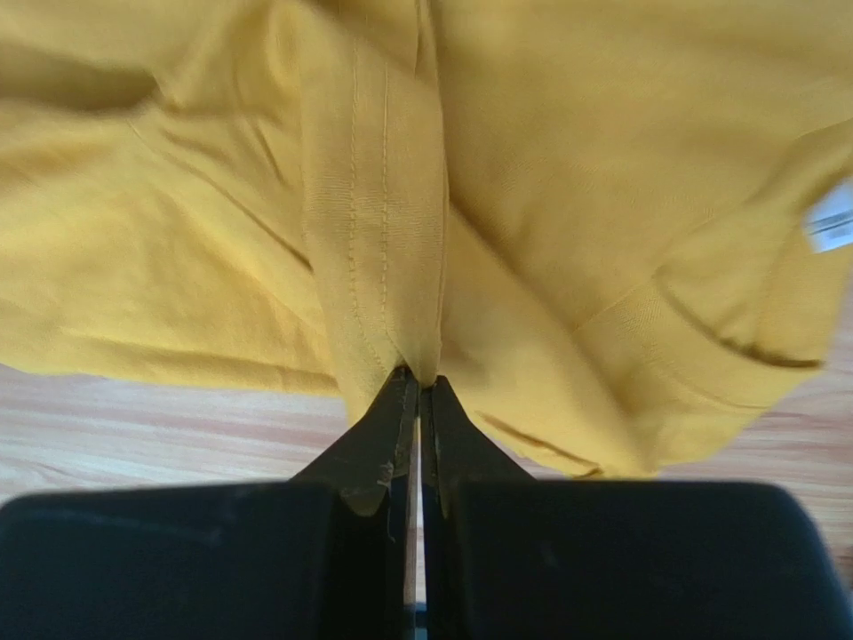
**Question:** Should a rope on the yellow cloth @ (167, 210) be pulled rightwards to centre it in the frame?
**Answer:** Yes

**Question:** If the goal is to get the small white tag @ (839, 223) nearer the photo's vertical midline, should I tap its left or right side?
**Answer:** Right

